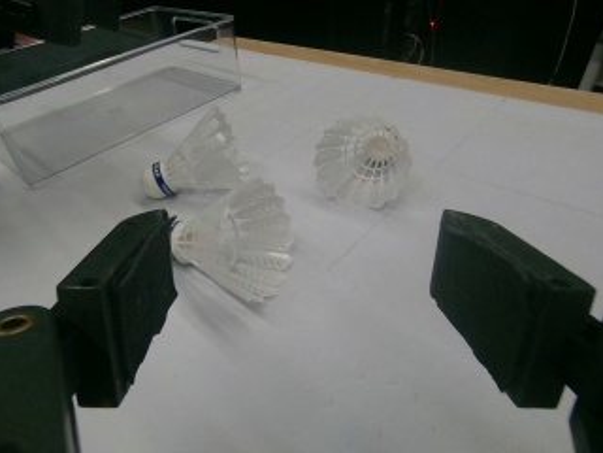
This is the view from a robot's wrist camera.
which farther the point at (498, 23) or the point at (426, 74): The point at (498, 23).
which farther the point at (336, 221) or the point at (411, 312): The point at (336, 221).
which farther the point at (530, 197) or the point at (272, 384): The point at (530, 197).
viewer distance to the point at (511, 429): 17.0 centimeters.
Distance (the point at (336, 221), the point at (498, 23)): 167.3 centimeters.
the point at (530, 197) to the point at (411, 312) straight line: 13.3 centimeters.
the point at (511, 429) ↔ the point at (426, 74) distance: 39.7 centimeters.
